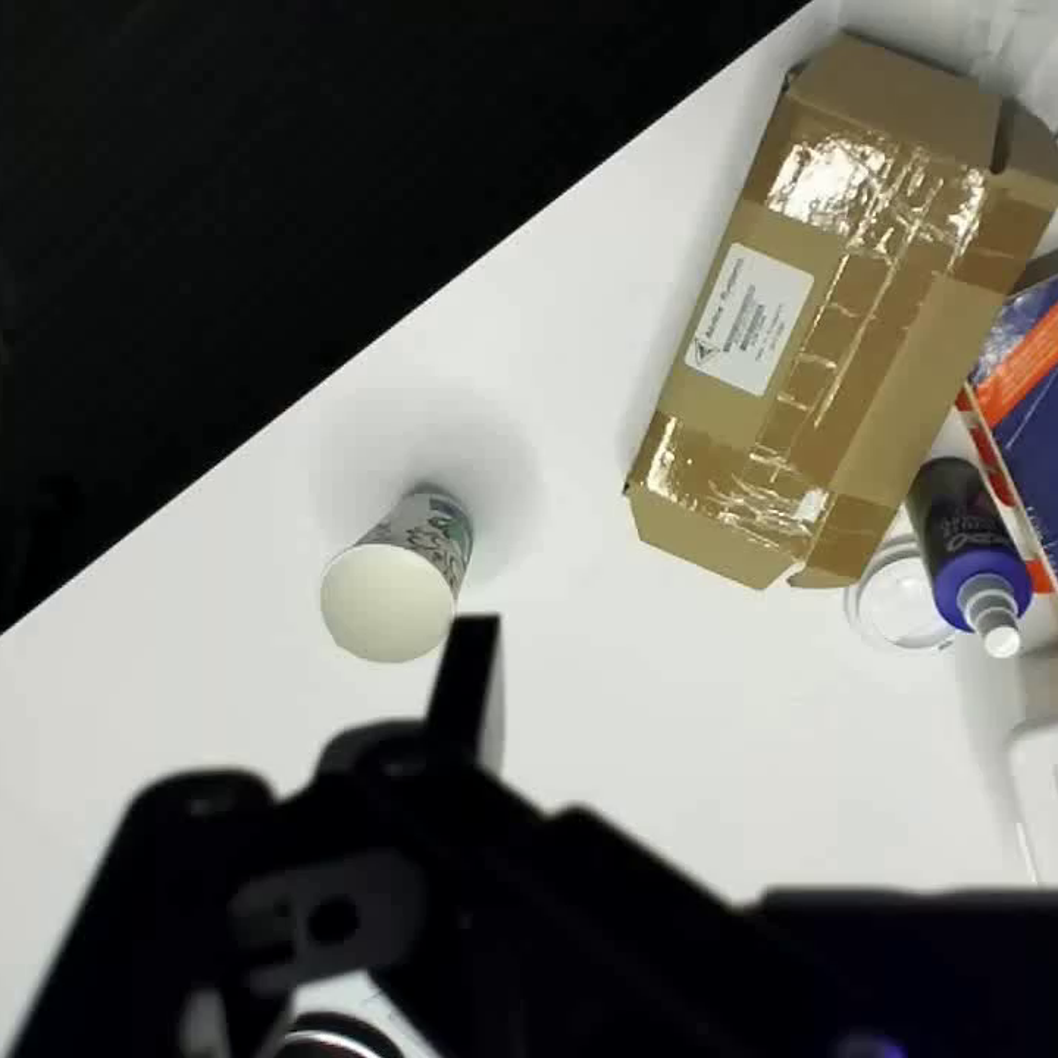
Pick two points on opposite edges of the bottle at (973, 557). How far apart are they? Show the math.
Actual size ~ 4.9 cm
Edge pixels: (931, 578), (1010, 539)
Size in the image = sqrt((1010 - 931)**2 + (578 - 539)**2) = 88 px
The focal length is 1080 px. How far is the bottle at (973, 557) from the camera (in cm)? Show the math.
Depth = focal length * actual size / size in the image = 1080 * 4.9 / 88 = 60.1 cm
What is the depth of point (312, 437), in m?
0.745
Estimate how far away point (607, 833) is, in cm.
9.6
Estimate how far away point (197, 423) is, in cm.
162.0
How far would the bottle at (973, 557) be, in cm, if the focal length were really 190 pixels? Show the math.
Depth = focal length * actual size / size in the image = 190 * 4.9 / 88 = 10.6 cm
